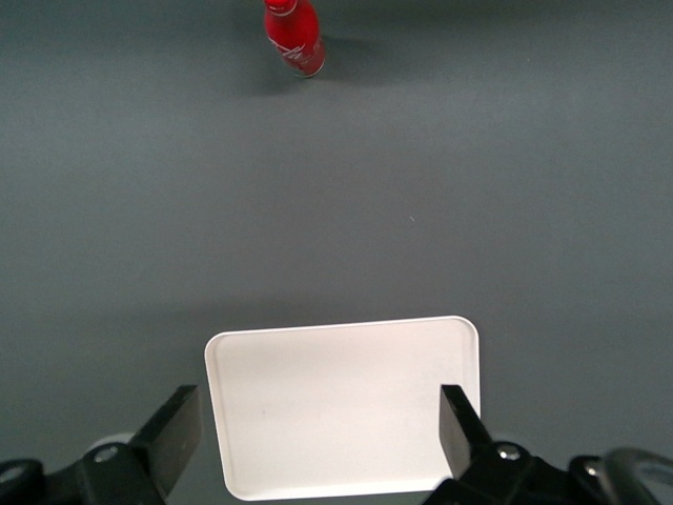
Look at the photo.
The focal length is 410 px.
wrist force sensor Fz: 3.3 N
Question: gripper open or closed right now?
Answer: open

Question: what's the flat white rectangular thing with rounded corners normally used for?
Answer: It's normally used for holding or carrying small items.

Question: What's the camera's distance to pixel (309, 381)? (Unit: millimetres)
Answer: 573 mm.

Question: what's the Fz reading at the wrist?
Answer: 3.3 N

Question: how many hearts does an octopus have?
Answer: three

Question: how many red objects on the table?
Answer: just one

